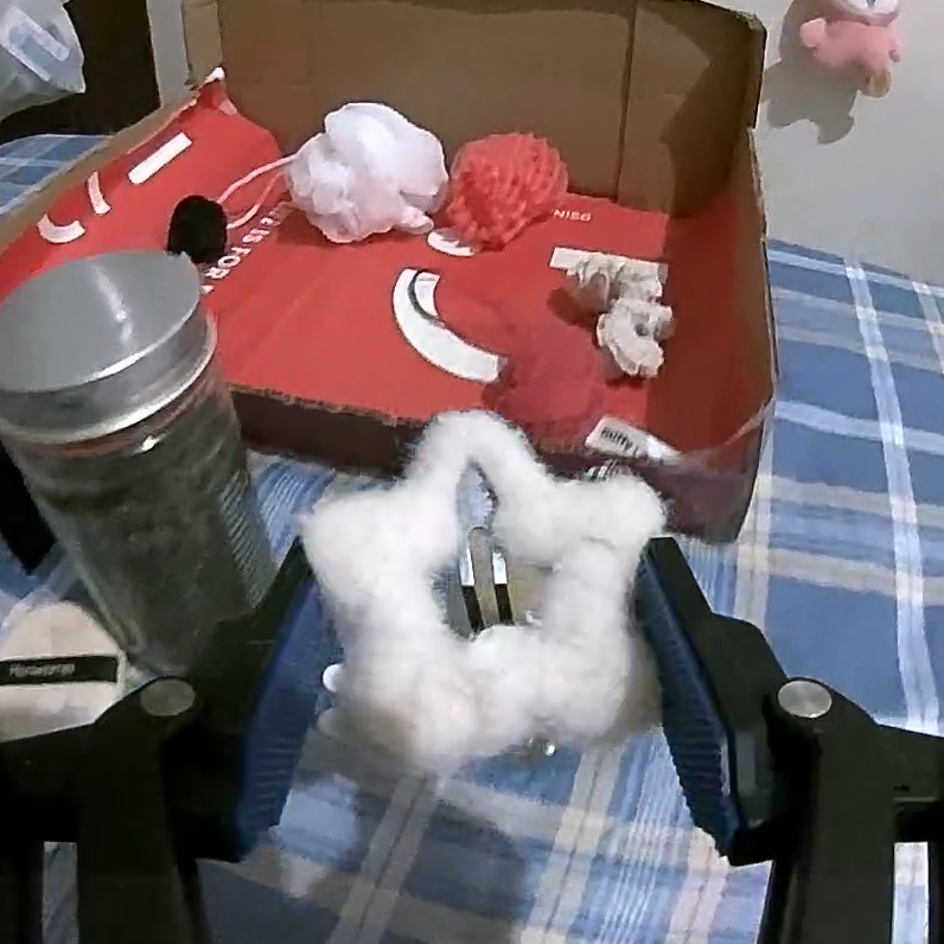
Operator: the white cotton wad at pixel (x=370, y=172) how wide
Robot: Around 88 mm
Operator: Q: distance between the white cotton wad at pixel (x=370, y=172) and the cardboard box at pixel (x=640, y=87)?
Robot: Around 167 mm
Operator: Guess how far the cardboard box at pixel (x=640, y=87) is from the lens.
Robot: Around 403 mm
